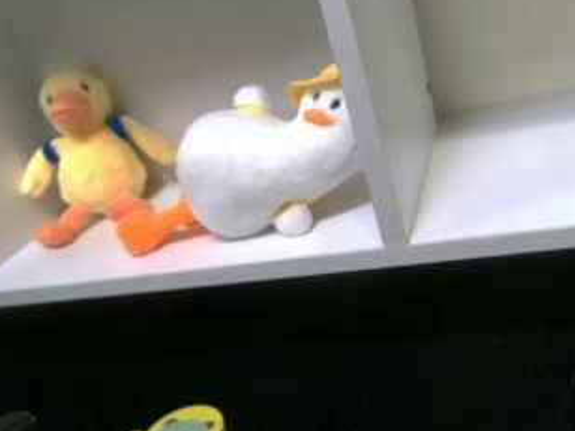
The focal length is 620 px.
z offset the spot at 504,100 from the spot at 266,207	10.1 centimeters
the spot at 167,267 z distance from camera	37.7 centimeters
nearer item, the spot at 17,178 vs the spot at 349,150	the spot at 349,150
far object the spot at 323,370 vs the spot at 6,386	the spot at 6,386
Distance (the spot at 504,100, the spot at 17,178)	37.9 centimeters
